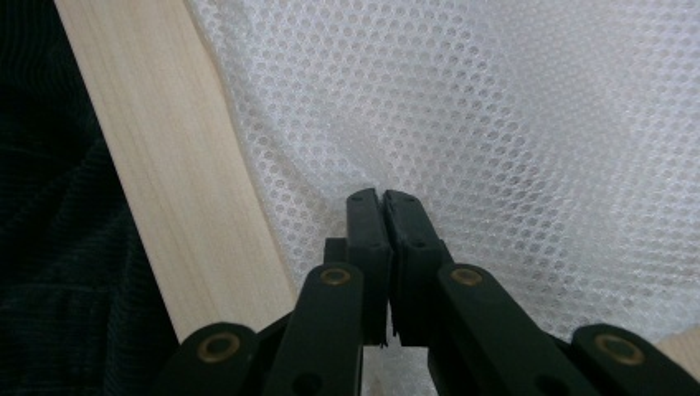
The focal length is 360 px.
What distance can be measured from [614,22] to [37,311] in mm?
238

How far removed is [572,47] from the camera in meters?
0.122

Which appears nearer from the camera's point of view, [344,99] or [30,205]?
[344,99]

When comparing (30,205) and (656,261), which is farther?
(30,205)

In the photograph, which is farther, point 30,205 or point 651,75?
point 30,205

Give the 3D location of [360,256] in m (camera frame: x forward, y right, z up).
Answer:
(0.074, 0.002, -0.012)

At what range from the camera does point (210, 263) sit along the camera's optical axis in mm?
123

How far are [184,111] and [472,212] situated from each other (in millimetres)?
106

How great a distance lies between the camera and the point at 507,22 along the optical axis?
0.405 feet

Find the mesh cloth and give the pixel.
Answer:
(497,108)

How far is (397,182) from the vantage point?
114mm

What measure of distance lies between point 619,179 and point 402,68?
81 millimetres

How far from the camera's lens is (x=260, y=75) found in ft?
0.402

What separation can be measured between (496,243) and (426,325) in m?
0.052

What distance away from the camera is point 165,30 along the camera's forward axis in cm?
12.9

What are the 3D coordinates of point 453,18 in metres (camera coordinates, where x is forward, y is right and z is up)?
(0.122, 0.035, 0.061)

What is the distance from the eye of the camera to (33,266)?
0.145 m

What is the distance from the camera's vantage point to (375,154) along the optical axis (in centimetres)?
11.9
